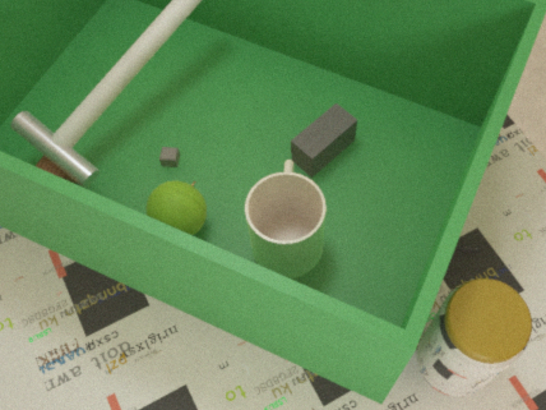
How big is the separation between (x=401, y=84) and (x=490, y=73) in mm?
127

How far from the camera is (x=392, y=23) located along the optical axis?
0.734 m

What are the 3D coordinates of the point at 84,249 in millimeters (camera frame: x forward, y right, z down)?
(674, -199, 48)

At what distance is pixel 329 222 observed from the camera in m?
0.753

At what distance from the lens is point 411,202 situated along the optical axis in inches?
29.98

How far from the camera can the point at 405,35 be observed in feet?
2.426

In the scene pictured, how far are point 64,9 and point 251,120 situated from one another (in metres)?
0.300

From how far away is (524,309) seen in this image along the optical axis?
539 mm

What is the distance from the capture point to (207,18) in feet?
2.937

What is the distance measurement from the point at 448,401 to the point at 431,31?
16.44 inches

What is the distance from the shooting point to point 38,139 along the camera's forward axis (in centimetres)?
73.4

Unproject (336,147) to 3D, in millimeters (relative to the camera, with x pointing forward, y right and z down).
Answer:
(776, 81, -72)

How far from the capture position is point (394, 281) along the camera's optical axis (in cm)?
71.4

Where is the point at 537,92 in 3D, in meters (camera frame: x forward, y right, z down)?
(1.946, 0.852, -0.360)

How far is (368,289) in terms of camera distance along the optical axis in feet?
2.332
